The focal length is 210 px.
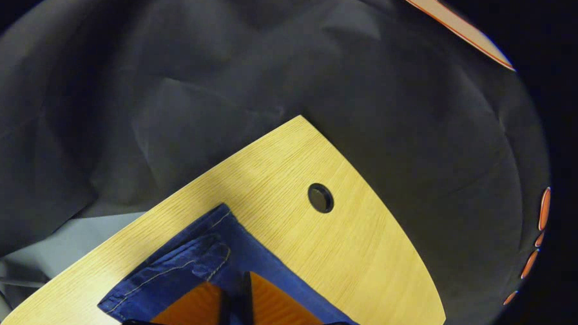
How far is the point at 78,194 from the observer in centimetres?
53.3

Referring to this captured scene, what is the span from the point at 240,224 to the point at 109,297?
20.0cm

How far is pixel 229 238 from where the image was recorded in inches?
9.27

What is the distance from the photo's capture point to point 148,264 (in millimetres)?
160

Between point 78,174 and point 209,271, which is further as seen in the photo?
point 78,174

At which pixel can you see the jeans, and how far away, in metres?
[216,254], 0.211 metres

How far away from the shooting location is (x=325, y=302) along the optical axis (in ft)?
0.819

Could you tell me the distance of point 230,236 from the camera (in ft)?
0.781

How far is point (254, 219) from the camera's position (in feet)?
0.902

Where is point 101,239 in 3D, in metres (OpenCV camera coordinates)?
(-0.963, 0.443, 0.667)

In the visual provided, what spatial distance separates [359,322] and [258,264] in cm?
26.0

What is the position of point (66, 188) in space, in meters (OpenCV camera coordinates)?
(-0.833, 0.078, 0.432)

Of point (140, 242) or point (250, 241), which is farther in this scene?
point (250, 241)

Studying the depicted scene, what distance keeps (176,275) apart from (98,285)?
0.098 metres

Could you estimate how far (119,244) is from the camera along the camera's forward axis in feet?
0.507

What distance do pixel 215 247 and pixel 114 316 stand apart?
16.3 cm

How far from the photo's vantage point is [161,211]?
0.684 ft

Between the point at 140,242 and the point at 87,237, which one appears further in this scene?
the point at 87,237
